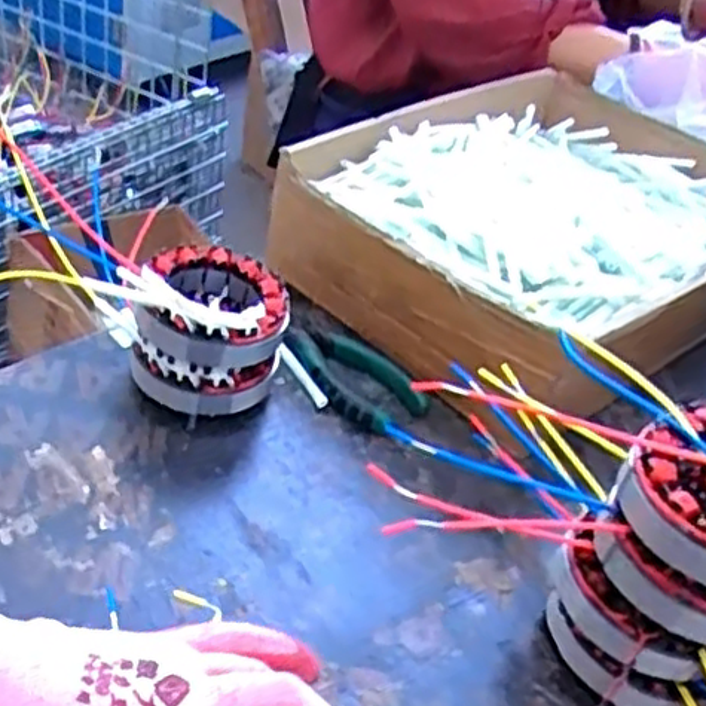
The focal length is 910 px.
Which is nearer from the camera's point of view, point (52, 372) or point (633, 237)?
point (52, 372)

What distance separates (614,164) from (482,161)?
148 millimetres

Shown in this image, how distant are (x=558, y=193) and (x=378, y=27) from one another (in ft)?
1.499

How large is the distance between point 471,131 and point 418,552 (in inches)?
14.01

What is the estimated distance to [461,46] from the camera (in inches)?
37.20

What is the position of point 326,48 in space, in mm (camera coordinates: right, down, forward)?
(-34, -341, 1064)

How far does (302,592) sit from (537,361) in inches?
7.21

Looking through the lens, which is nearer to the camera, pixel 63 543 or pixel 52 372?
pixel 63 543

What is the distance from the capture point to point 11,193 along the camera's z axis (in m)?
1.096

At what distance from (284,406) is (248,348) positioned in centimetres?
6.8

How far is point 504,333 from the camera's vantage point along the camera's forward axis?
1.721 feet

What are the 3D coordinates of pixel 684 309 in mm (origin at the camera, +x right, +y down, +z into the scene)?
(193, -23, 577)

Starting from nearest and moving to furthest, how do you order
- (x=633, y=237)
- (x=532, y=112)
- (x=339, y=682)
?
1. (x=339, y=682)
2. (x=633, y=237)
3. (x=532, y=112)

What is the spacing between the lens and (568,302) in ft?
1.871

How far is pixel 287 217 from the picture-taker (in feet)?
2.059

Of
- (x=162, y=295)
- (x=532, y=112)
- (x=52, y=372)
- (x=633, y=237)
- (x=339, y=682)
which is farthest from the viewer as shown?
(x=532, y=112)

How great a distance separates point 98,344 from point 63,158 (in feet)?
2.473

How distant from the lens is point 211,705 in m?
0.310

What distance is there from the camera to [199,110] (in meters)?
1.353

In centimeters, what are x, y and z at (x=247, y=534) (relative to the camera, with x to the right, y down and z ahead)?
(-5.5, 9.5, 46.6)

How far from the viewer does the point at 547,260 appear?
22.34 inches

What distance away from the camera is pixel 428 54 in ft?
3.200

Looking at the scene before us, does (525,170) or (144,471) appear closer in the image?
(144,471)
